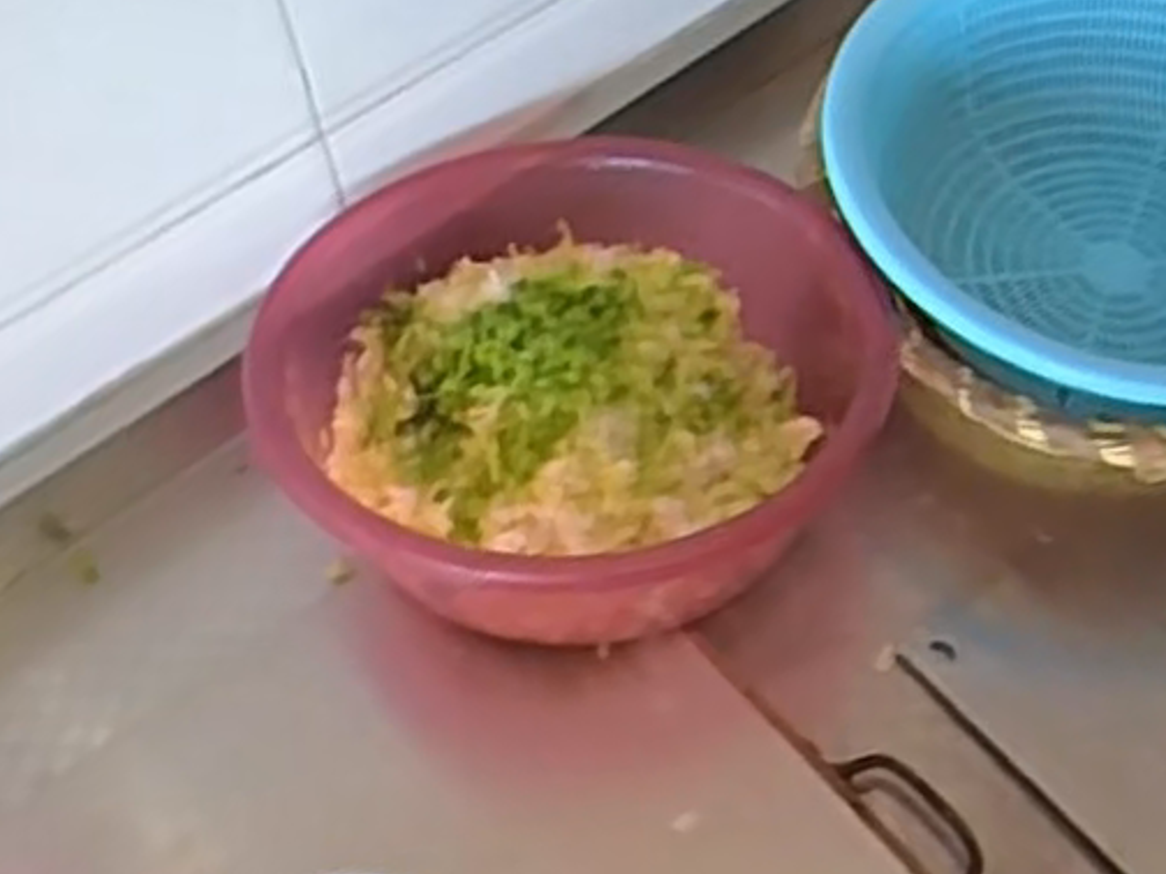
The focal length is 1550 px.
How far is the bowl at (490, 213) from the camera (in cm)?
65.7
